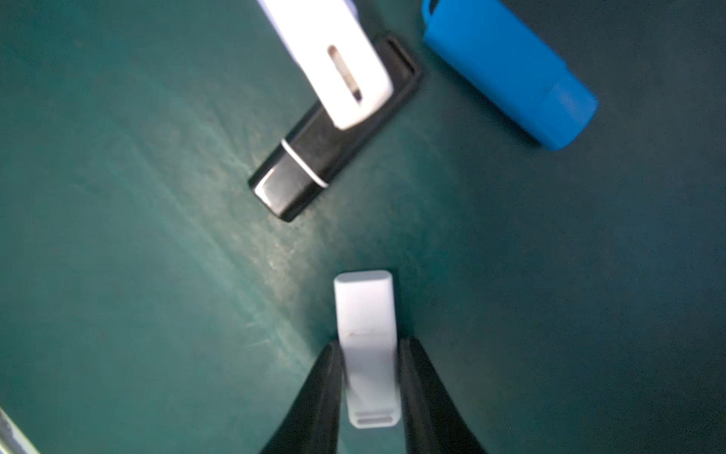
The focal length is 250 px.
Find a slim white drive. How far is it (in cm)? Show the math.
Position in the image: (364, 289)
Endpoints: (362, 272), (374, 427)
Apparent size = sqrt((374 - 362)^2 + (427 - 272)^2) = 155 px
True size ≈ 5.3 cm
Distance = focal length * true size / apparent size = 250 * 5.3 / 155 = 8.5 cm
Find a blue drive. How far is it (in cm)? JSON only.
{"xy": [477, 35], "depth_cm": 6.9}
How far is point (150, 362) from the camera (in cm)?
9.3
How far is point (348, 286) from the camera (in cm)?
8.3
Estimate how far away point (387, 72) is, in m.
0.07
